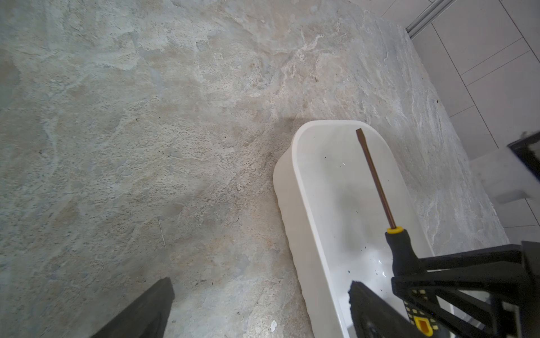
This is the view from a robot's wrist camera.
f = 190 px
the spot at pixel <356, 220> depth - 0.26m.
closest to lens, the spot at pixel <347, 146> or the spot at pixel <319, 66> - The spot at pixel <347, 146>.
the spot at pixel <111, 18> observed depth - 0.20m.
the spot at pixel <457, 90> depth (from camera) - 0.61m.
